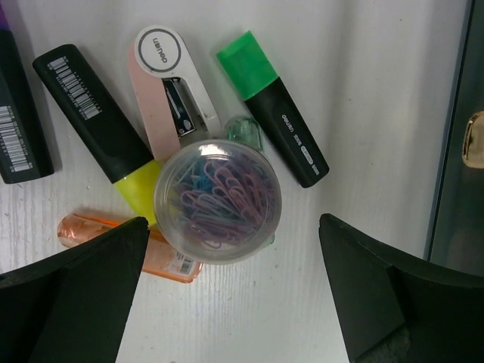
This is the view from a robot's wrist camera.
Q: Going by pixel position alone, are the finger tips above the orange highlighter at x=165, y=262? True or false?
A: true
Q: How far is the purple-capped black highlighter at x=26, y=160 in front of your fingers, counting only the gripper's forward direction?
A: 2.7 cm
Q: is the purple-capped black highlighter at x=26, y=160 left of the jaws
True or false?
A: true
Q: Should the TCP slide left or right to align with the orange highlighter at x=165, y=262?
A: left
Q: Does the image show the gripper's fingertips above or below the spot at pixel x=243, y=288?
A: above
